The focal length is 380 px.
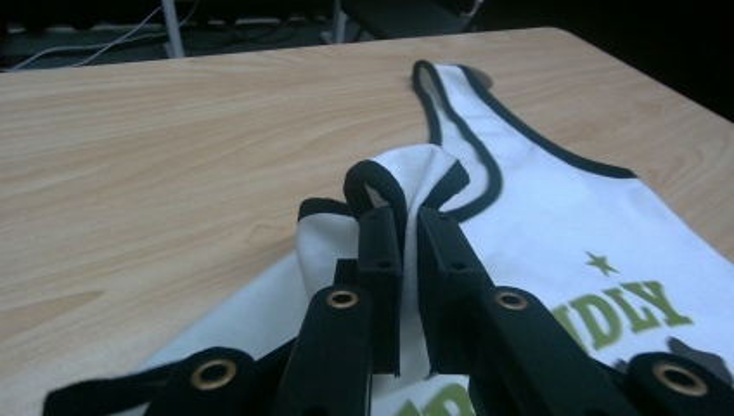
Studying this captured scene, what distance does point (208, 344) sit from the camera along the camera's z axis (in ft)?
0.494

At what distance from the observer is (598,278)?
203 mm

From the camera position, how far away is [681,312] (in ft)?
0.644

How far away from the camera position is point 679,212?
270 mm

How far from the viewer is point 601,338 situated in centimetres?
17.7

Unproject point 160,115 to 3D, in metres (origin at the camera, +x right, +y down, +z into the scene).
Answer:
(-0.136, -0.061, 0.246)

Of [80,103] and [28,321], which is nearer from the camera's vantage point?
[28,321]

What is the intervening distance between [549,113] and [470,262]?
1.031 feet

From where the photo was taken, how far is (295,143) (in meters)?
0.249

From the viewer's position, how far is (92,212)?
187 millimetres

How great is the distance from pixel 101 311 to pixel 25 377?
3.0 cm

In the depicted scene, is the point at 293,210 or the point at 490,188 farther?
the point at 490,188

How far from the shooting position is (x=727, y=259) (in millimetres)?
243

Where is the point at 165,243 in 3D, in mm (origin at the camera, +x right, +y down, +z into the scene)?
(-98, 17, 181)

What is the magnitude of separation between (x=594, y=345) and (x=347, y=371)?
17.1 cm

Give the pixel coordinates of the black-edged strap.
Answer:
(407, 174)

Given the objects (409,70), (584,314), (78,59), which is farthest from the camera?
(78,59)

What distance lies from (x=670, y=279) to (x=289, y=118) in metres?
0.258
